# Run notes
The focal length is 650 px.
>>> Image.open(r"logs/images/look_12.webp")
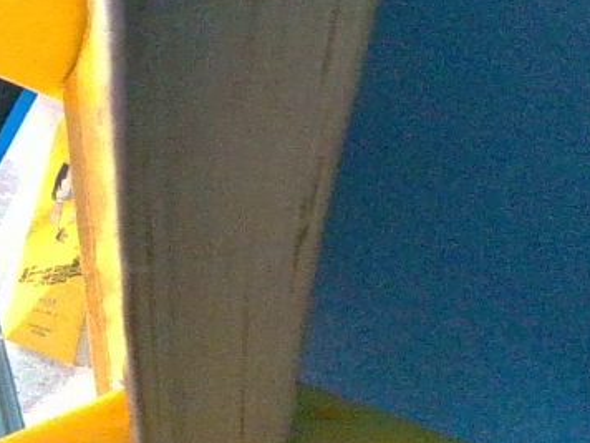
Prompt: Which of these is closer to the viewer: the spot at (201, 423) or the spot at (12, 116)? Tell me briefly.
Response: The spot at (201, 423) sits closer.

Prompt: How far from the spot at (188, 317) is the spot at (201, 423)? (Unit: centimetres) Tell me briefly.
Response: Looks like 1.2 centimeters.

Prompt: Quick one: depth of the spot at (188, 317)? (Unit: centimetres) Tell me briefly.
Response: It's 5.8 centimeters away.

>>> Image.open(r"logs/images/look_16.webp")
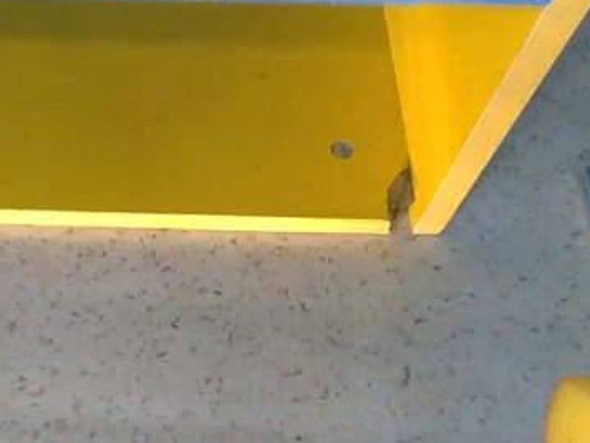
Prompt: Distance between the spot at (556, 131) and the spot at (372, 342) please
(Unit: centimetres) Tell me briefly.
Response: Roughly 14.8 centimeters in a straight line.

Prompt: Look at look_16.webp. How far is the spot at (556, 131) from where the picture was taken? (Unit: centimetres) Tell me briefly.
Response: Maybe 33.1 centimeters.

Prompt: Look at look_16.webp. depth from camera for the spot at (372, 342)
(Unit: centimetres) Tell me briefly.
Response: It's 26.6 centimeters away.

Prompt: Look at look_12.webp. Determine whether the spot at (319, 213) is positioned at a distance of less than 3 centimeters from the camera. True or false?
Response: False

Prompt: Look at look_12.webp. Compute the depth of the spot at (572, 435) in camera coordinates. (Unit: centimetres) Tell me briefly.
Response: About 11.3 centimeters from the camera.

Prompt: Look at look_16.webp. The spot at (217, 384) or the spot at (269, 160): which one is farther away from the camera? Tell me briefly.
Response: That's the spot at (269, 160).

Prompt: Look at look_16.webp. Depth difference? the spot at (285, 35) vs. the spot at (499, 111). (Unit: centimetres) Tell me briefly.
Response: Looks like 10.3 centimeters.

